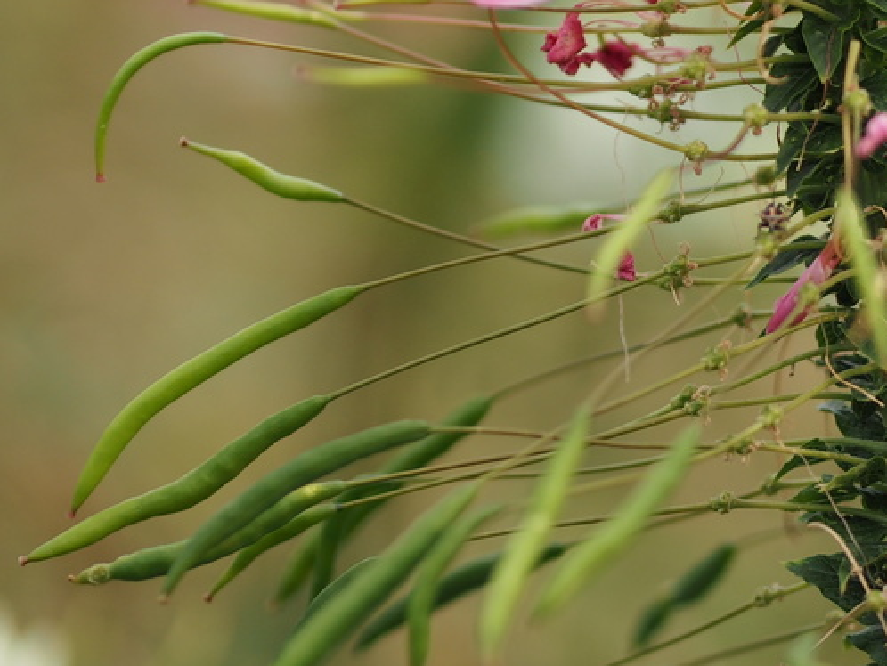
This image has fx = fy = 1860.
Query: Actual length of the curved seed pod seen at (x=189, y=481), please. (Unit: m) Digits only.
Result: 0.051
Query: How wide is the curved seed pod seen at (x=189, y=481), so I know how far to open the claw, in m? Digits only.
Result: 0.004
